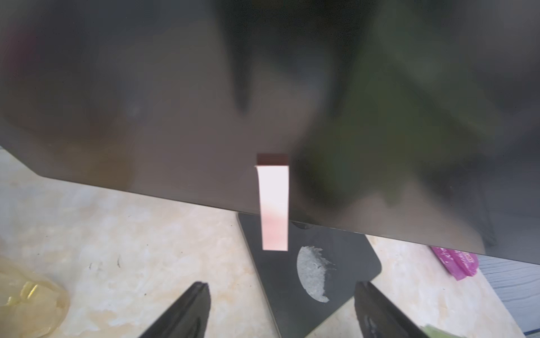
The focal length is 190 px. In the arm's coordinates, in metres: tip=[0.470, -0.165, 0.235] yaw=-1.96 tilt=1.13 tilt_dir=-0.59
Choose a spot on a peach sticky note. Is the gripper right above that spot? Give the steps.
Peach sticky note: at (272, 187)
Going straight down, the gripper lands at: (214, 305)
Offset right in the picture ≈ -0.004 m
Offset up in the picture ≈ 0.048 m
Picture right, in the arm's axes = (cos(yaw), sin(yaw)) = (cos(-1.96), sin(-1.96)) = (-0.379, -0.925)
Picture up, in the arm's axes = (-sin(yaw), cos(yaw)) = (0.925, -0.379)
Move = offset right × picture right + offset up × picture up = -0.004 × (-0.379, -0.925) + 0.048 × (0.925, -0.379) = (0.046, -0.014) m
Goal = tip + move = (0.470, -0.165) + (0.046, -0.014) = (0.516, -0.179) m
Distance to move = √(0.046² + (-0.014)²) = 0.048 m
Lined up (within 0.02 m)? 0.048 ≥ 0.02, so no
